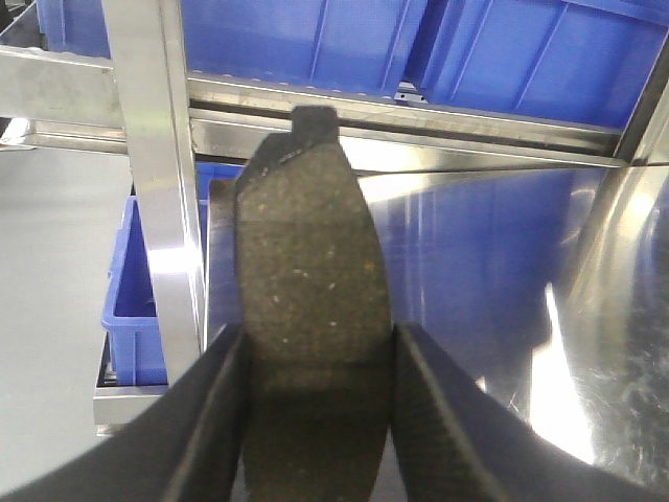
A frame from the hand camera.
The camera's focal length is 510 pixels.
Of the spot at (580, 329) and the spot at (143, 470), nearest the camera position is the spot at (143, 470).
The spot at (137, 75) lies at roughly 48.8 cm from the camera.
From the lens, the spot at (263, 283) is about 11.2 cm away.
From the viewpoint of this photo, the spot at (295, 181) is 11.0 cm away.
A string stretched from the spot at (344, 349) to the spot at (263, 283) would measure 2.3 cm.
